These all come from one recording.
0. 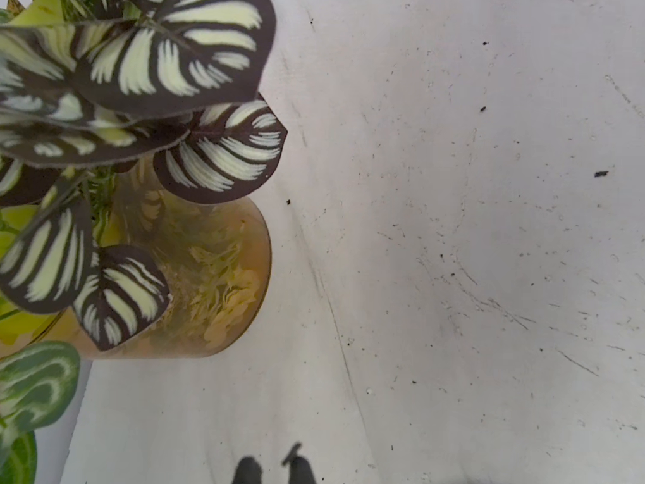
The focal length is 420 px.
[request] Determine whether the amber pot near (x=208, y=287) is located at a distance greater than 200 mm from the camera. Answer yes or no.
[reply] Yes
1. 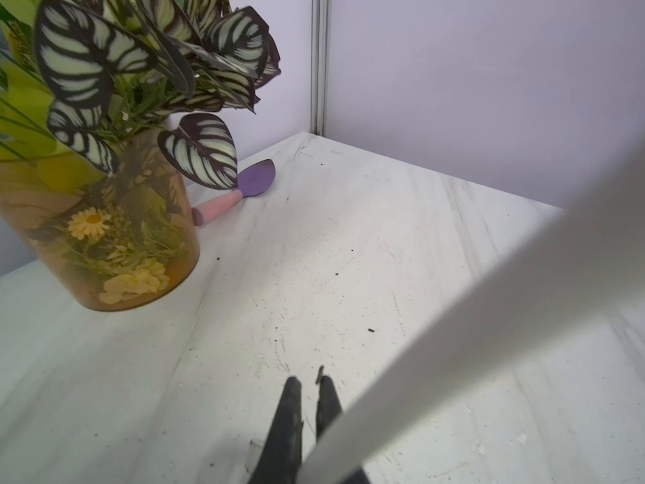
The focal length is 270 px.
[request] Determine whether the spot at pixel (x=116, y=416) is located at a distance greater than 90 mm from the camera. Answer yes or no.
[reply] Yes
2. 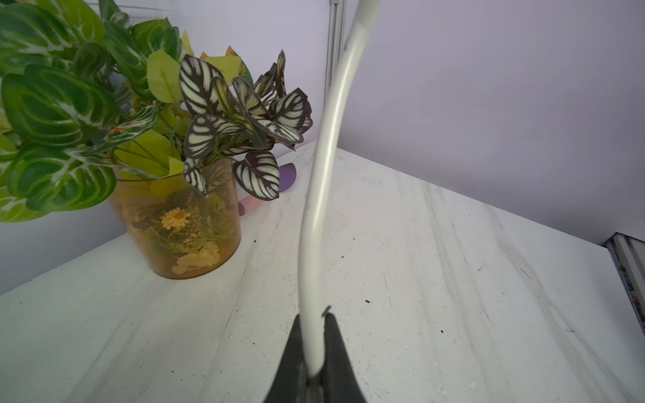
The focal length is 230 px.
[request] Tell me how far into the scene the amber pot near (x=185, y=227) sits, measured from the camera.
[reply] About 285 mm.
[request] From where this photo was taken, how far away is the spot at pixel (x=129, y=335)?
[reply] Close to 271 mm.
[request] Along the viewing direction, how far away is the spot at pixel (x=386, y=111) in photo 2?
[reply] Roughly 657 mm from the viewpoint.
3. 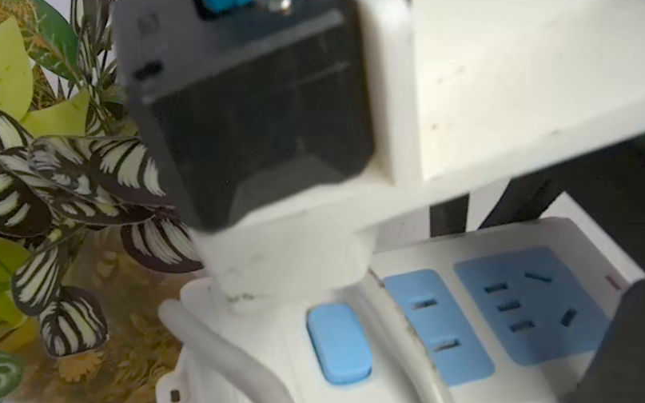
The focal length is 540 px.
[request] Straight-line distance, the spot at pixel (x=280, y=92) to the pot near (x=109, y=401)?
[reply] Somewhere around 355 mm.
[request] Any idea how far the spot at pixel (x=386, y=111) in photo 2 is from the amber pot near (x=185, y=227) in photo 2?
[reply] About 588 mm.
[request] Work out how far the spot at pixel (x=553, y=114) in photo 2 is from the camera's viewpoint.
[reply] Approximately 447 mm.
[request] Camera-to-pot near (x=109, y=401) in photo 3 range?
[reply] Approximately 361 mm.
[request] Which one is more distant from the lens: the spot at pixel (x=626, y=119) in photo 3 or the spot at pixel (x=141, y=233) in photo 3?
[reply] That's the spot at pixel (x=141, y=233) in photo 3.
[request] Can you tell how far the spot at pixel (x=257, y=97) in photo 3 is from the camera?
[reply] The spot at pixel (x=257, y=97) in photo 3 sits about 69 mm away.
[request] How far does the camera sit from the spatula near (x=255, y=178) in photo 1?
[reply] Estimated at 483 mm.
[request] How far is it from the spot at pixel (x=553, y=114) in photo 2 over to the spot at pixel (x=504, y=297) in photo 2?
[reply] Somewhere around 367 mm.
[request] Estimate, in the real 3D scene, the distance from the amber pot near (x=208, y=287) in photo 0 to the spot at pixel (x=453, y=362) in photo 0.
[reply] My estimate is 161 mm.
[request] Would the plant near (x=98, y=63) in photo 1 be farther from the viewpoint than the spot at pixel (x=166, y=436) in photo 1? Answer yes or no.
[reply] No
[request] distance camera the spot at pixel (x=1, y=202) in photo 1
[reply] I'd estimate 198 mm.
